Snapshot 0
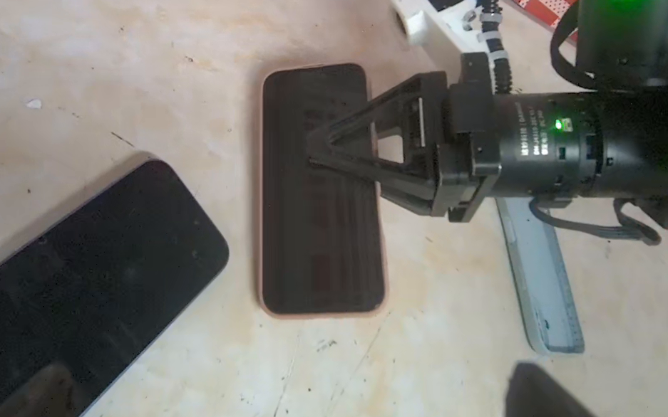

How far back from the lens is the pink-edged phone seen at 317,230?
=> Seen from the camera, the pink-edged phone seen at 317,230 lies at a depth of 305 mm.
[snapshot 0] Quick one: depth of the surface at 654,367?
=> The distance from the camera to the surface at 654,367 comes out to 559 mm.
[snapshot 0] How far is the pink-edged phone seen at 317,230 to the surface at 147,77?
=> The real-world distance between the pink-edged phone seen at 317,230 and the surface at 147,77 is approximately 138 mm.
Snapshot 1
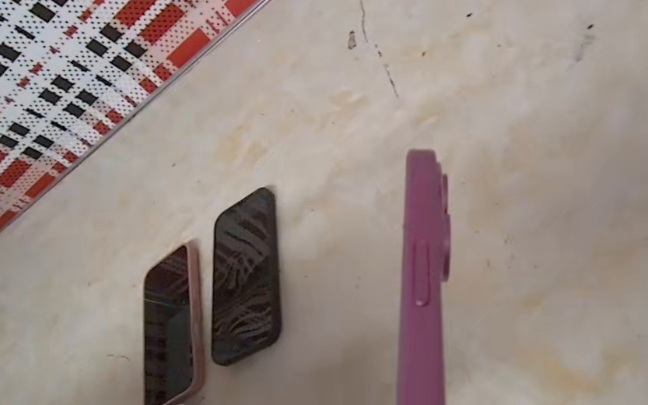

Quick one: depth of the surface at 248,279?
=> The distance from the camera to the surface at 248,279 comes out to 471 mm.
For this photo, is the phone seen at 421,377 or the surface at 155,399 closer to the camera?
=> For the phone seen at 421,377 versus the surface at 155,399, closer to the camera is the phone seen at 421,377.
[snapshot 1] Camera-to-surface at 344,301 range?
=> The distance from the camera to the surface at 344,301 is 403 mm.
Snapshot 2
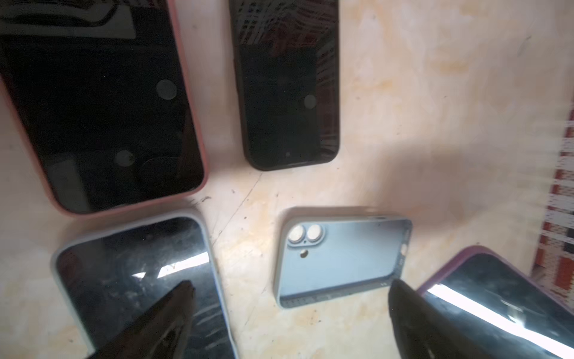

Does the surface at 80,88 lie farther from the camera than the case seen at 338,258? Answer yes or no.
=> no
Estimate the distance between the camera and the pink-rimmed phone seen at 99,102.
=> Seen from the camera, the pink-rimmed phone seen at 99,102 lies at a depth of 98 mm.
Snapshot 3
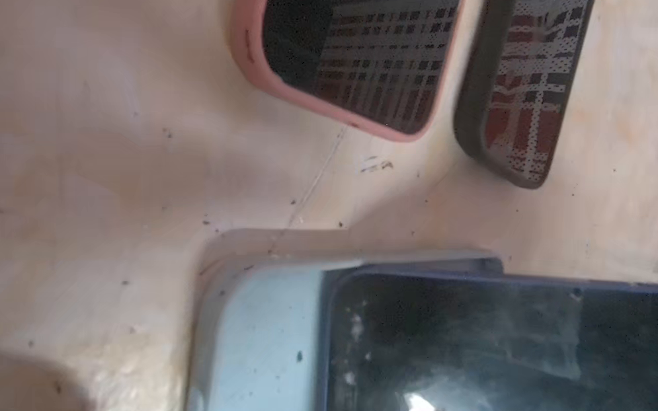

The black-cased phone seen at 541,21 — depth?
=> The image puts the black-cased phone seen at 541,21 at a depth of 182 mm.
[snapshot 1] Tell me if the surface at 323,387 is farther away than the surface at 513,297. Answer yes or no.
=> yes
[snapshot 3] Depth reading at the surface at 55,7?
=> The surface at 55,7 appears at a camera distance of 80 mm.
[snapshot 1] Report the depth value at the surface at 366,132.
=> The z-distance from the camera to the surface at 366,132 is 461 mm.
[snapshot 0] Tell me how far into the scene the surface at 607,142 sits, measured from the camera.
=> In camera coordinates, the surface at 607,142 has a depth of 253 mm.
